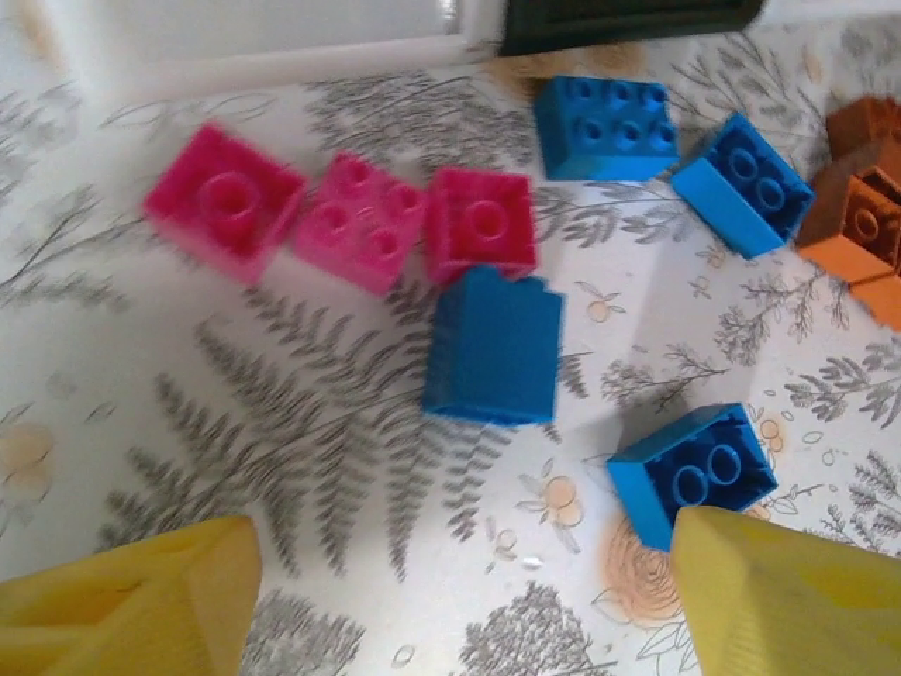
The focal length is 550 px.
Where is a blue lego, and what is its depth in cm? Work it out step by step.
Position in the image: (742, 189)
Endpoints: (705, 150), (790, 237)
Size in the image = √((790 − 705)² + (237 − 150)²) = 122 px
True size ≈ 4.7 cm
Distance from the camera = focal length × true size / size in the image = 550 × 4.7 / 122 = 21.2 cm
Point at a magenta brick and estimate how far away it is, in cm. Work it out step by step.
Position in the image: (227, 203)
Endpoints: (193, 255), (257, 149)
Size in the image = √((257 − 193)² + (255 − 149)²) = 124 px
True size ≈ 3.4 cm
Distance from the camera = focal length × true size / size in the image = 550 × 3.4 / 124 = 15.1 cm
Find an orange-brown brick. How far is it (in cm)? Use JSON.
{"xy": [870, 119], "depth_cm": 24.7}
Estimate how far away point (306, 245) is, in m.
0.159
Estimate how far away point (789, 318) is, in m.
0.233
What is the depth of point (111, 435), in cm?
14.7
